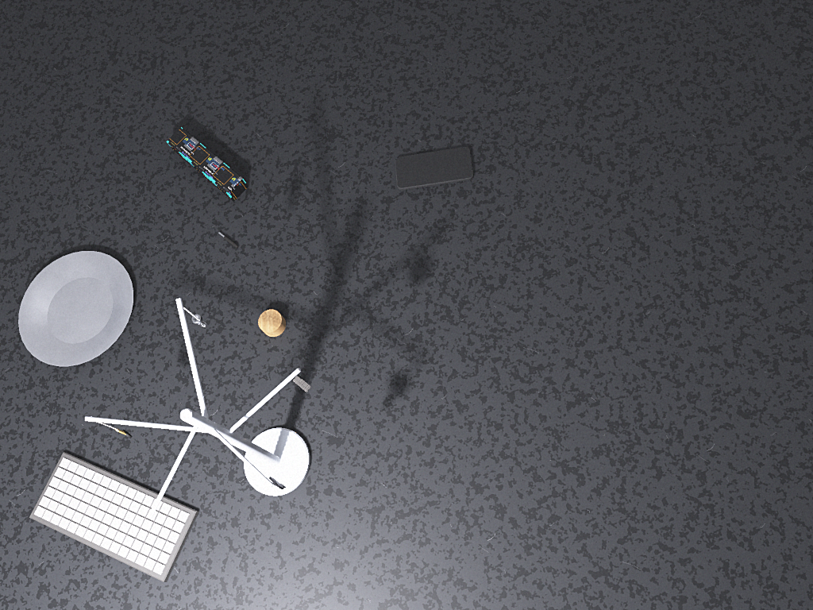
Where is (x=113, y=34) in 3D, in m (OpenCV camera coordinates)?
(-0.691, -0.637, 1.853)

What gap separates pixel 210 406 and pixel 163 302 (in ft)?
0.82

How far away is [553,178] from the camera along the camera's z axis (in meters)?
1.54

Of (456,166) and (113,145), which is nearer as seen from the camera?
(456,166)

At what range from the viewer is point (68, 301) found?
1.61 meters

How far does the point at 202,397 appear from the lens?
113.2cm

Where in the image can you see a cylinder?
[271,322]

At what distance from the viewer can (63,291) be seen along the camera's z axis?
162.5 centimetres

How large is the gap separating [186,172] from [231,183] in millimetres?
137

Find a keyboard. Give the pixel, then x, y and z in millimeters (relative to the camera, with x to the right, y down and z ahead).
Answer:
[114,516], at (-531, 385, 1430)

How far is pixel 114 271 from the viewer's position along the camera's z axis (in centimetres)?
160.9

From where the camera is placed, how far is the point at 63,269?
163.3cm

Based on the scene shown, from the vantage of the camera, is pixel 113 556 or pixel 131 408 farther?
pixel 131 408

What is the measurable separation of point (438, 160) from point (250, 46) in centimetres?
54.4

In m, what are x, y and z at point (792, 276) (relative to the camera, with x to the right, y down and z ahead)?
(0.687, -0.052, 1.399)

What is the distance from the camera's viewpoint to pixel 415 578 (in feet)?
4.34

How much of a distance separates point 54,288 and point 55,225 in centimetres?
15.2

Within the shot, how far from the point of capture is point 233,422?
1471 millimetres

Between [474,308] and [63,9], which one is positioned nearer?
[474,308]
